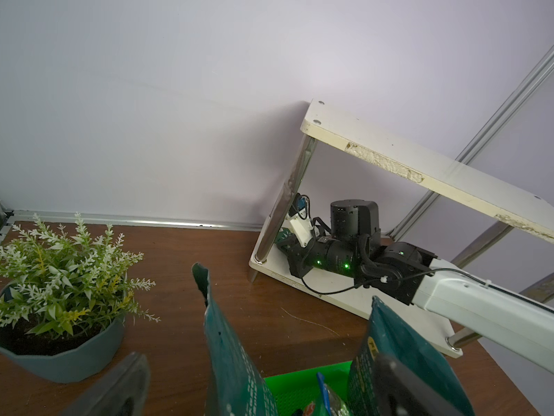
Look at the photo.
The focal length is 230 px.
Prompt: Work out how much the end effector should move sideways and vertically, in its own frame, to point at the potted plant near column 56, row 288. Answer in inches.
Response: Left: 7.9 in, down: 2.8 in.

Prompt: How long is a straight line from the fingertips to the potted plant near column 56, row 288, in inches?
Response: About 9.6 in.

